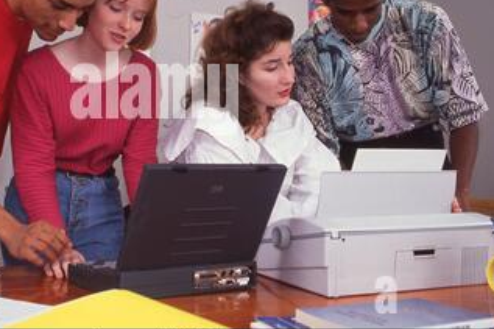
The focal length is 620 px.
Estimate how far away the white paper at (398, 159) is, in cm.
96.5
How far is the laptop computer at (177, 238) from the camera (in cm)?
86.7
